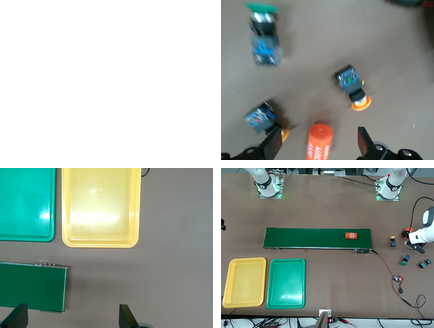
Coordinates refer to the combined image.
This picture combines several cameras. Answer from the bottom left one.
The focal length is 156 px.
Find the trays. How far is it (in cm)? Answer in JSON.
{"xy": [98, 240], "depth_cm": 56.4}
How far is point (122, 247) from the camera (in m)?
0.549
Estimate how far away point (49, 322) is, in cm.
60.7
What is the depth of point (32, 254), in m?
0.579
